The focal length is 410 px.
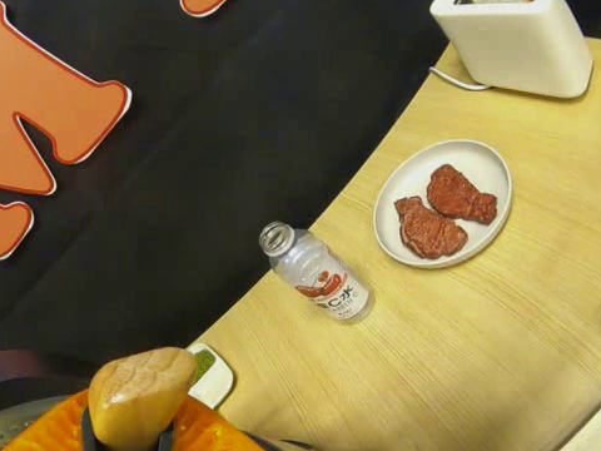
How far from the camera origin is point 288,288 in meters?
0.672

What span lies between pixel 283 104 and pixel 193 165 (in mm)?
192

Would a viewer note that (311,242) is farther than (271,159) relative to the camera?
No

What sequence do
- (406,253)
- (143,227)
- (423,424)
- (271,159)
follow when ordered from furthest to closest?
(271,159) > (143,227) > (406,253) > (423,424)

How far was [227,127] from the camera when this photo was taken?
616 millimetres

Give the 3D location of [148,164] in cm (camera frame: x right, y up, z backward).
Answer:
(-23.1, 10.7, -57.9)

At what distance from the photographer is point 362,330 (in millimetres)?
525

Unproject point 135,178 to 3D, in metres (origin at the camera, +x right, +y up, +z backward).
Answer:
(-0.252, 0.083, -0.578)

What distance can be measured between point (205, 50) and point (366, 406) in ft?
1.943

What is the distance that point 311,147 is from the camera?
701 mm

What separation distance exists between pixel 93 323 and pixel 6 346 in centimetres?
19.3

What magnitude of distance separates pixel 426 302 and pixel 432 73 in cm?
49.9

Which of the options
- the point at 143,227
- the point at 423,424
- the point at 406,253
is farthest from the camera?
the point at 143,227

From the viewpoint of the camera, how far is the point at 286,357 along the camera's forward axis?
0.572 m

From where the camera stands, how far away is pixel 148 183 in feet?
1.942

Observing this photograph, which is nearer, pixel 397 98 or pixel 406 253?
pixel 406 253

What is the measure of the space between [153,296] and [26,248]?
248 mm

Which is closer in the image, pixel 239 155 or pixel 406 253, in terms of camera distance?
pixel 406 253

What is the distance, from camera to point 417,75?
756 mm

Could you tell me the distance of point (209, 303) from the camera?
0.741 metres

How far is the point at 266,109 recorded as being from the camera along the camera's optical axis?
2.084 feet

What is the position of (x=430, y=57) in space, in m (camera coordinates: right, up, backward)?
(0.310, 0.371, -0.756)

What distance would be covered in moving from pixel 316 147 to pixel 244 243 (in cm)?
23.1
